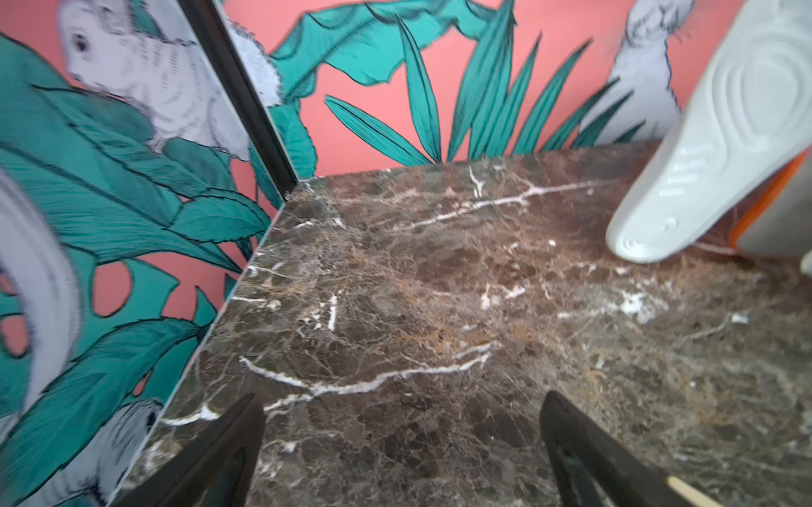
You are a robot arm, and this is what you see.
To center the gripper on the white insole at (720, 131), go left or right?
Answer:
right
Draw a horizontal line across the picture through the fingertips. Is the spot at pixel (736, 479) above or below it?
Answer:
below
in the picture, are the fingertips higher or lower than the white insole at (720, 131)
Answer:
lower
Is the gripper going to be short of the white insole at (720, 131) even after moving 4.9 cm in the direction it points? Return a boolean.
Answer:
true
